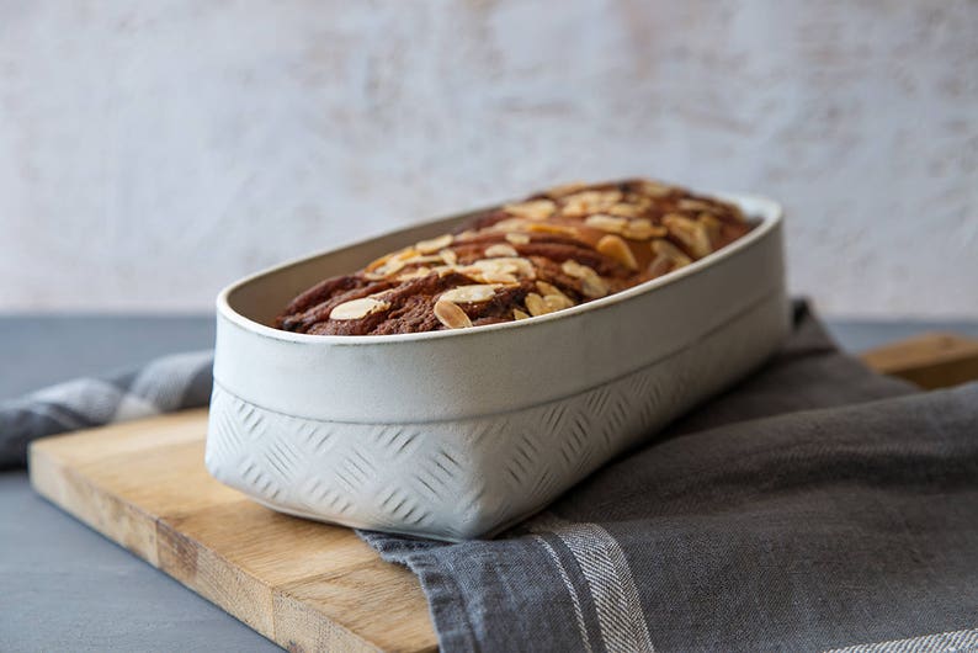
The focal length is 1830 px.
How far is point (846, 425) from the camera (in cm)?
73.1
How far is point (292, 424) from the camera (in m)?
0.641
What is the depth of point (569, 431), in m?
0.662
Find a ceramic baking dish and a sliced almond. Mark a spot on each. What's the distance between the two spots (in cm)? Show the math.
Ceramic baking dish: at (477, 387), depth: about 62.6 cm
Sliced almond: at (357, 308), depth: about 67.1 cm
Offset across the image: about 5.2 cm
Depth offset = 67.1 - 62.6 = 4.5 cm
Straight-line distance = sqrt(offset across the image^2 + depth offset^2) = sqrt(5.2^2 + 4.5^2) = 6.9 cm
